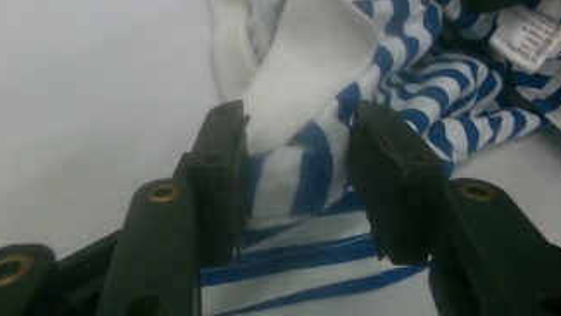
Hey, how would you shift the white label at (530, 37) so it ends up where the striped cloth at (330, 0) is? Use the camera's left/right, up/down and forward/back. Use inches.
3.9 inches left, 0.0 inches up, 2.1 inches back
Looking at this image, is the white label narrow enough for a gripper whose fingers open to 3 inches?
Yes
